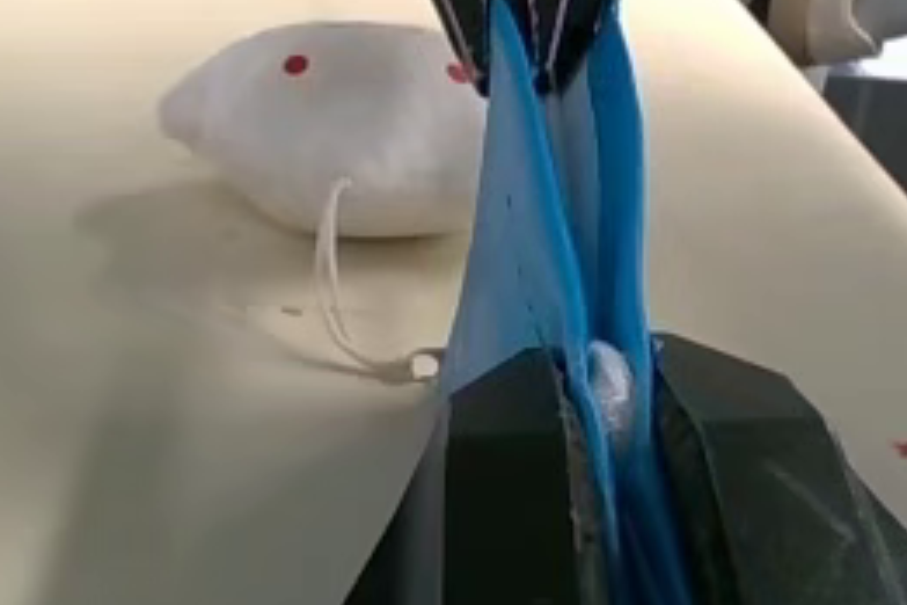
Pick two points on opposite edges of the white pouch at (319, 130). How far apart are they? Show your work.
Physical size ≈ 4.7 cm
Opposite edges: (319, 22), (319, 227)
Apparent size = 227 − 22 = 205 px
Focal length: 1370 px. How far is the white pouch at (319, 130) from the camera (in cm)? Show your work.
Depth = focal length × physical size / apparent size = 1370 × 4.7 / 205 = 31.4 cm
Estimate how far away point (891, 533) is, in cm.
7.1
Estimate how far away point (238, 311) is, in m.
0.280
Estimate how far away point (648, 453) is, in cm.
8.2
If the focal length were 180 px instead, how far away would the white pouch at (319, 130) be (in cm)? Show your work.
Depth = focal length × physical size / apparent size = 180 × 4.7 / 205 = 4.1 cm
